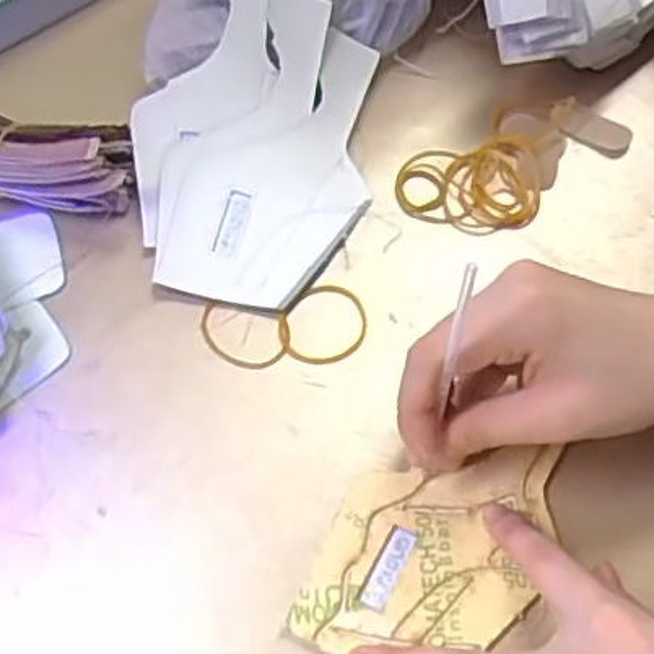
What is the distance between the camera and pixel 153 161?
45.1 centimetres

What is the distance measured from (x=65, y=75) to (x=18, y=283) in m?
0.13

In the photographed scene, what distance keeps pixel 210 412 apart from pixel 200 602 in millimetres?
84

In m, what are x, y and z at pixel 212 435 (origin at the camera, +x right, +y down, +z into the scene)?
(-0.051, 0.048, 0.406)

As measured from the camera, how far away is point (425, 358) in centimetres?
33.7

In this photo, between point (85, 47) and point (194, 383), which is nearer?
point (194, 383)

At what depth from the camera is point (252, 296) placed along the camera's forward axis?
43.1 cm

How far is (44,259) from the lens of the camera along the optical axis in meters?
0.45

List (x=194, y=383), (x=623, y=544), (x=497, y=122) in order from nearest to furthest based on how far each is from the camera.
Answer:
(x=623, y=544), (x=194, y=383), (x=497, y=122)

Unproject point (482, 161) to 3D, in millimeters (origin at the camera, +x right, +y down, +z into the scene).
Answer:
(79, -84, 466)

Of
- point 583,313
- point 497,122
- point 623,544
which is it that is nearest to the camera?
point 583,313

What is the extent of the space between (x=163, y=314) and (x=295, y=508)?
4.46 inches

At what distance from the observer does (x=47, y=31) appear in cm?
51.2

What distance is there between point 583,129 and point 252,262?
18.7 centimetres

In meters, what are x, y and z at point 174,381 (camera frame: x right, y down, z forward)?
(-0.070, 0.025, 0.418)

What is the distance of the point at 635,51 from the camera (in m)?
0.49

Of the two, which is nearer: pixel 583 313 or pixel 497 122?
pixel 583 313

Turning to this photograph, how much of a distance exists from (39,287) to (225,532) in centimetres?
15.1

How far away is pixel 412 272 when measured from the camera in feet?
1.43

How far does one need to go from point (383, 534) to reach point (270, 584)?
1.98 inches

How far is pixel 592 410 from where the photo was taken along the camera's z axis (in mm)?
338

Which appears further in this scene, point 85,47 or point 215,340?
point 85,47

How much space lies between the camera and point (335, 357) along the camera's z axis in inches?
16.49
